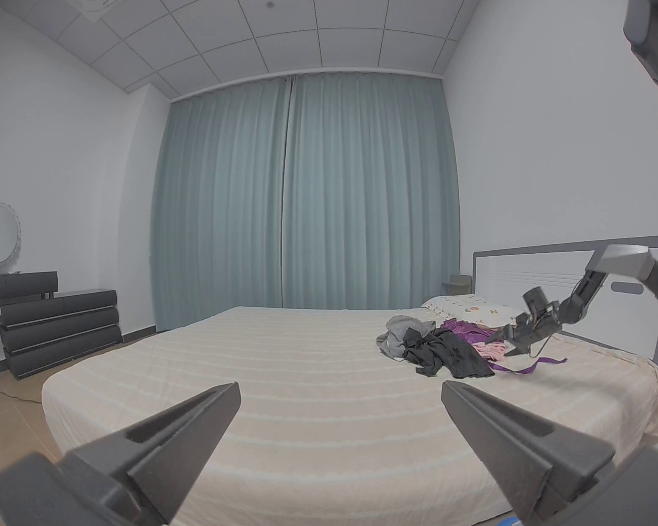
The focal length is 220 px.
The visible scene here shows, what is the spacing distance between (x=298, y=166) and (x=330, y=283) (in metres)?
1.152

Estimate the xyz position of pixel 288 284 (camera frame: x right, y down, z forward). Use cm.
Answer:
(-37.0, 19.8, 200.5)

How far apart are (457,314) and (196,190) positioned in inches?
101.89

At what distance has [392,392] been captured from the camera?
1.646 ft

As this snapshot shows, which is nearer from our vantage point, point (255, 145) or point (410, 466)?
point (410, 466)

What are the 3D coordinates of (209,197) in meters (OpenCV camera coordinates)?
(-1.236, -0.687, 2.091)

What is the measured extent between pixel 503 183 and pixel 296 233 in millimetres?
1719

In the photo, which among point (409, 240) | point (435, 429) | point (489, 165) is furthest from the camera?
point (409, 240)

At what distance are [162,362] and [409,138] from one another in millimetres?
2484

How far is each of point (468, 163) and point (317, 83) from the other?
1.765m

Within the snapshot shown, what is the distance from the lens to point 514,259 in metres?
1.104

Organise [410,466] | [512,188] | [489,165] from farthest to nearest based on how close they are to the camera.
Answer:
[489,165], [512,188], [410,466]

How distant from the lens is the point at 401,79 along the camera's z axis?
196.3 cm

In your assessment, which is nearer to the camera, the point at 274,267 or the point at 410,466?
the point at 410,466

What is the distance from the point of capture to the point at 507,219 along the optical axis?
120.2cm

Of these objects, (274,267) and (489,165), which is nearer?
(489,165)

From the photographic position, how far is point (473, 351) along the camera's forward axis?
63.3 cm

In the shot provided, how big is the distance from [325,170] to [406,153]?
2.622 feet

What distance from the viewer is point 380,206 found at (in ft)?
6.427

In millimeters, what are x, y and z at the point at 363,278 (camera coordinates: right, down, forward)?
(307, 142, 1958)

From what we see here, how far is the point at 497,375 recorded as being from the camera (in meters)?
0.507

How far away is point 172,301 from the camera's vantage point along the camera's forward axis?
2.122 m

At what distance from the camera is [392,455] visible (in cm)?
29.1
